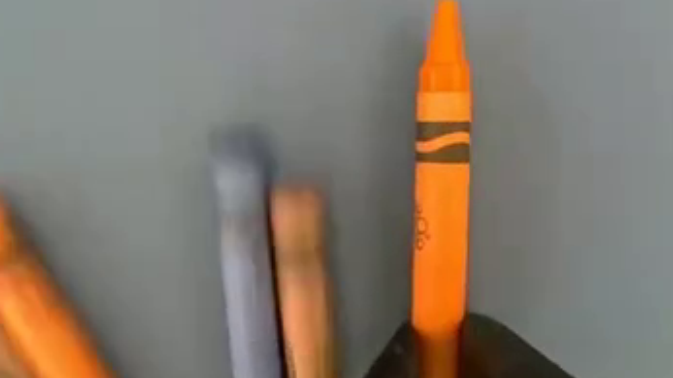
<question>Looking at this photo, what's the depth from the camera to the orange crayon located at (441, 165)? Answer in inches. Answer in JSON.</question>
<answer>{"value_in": 3.7}</answer>
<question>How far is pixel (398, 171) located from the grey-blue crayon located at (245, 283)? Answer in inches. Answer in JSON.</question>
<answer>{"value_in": 1.2}</answer>
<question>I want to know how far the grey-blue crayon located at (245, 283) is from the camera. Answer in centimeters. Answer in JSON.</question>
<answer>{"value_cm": 10.2}</answer>
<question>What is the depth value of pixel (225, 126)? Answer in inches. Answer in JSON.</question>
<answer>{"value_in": 4.0}</answer>
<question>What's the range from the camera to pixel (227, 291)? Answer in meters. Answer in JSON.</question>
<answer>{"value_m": 0.102}</answer>
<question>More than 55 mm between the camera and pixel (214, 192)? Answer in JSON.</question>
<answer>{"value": true}</answer>
